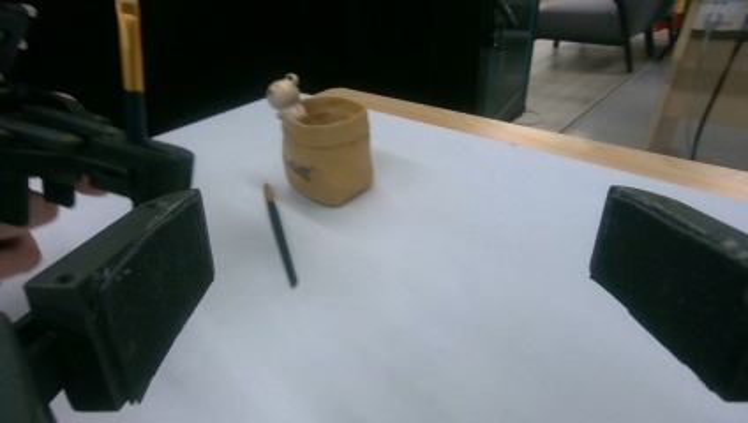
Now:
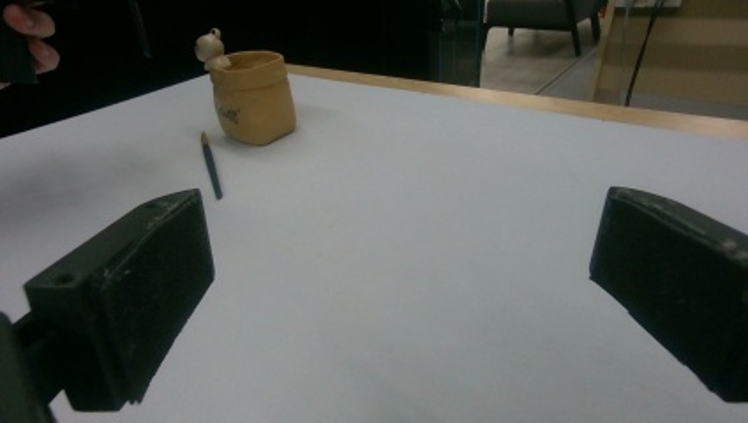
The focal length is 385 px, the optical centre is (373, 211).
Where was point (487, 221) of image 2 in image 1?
[651, 365]
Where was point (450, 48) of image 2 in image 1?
[500, 64]
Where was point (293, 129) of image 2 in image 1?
[369, 186]
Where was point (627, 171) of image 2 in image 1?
out of view
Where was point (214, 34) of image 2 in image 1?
[290, 80]
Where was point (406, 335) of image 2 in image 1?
out of view
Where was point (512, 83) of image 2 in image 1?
[558, 99]
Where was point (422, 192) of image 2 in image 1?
[548, 303]
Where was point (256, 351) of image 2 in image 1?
out of view
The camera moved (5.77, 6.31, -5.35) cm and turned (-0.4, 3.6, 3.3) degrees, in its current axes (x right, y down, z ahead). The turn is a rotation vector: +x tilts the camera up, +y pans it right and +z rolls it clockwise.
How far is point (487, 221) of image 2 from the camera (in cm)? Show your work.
Match in image 1: (651, 365)
Lens distortion: small
Without the rotation = (651, 365) rotated by (0.4, -3.6, -3.3) degrees = (623, 341)
Parallax in x = 623 - 487 = 136 px
Pixels from centre = 623 - 373 = 250 px
Depth = (focal length * move right - pixels from centre * move ahead) / parallax = (385 * 5.77 - 250 * (-5.35)) / 136 = (2221.45 - (-1337.5)) / 136 = 3558.95 / 136 = 26.2 cm
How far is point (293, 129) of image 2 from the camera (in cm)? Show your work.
Match in image 1: (369, 186)
Lens distortion: small
Without the rotation = (369, 186) rotated by (0.4, -3.6, -3.3) degrees = (343, 184)
Parallax in y = 184 - 129 = 55 px
Pixels from centre = 184 - 211 = -27 px
Depth = (focal length * move down - pixels from centre * move ahead) / parallax = (385 * 6.31 - (-27) * (-5.35)) / 55 = (2429.35 - 144.45) / 55 = 2284.9 / 55 = 41.5 cm
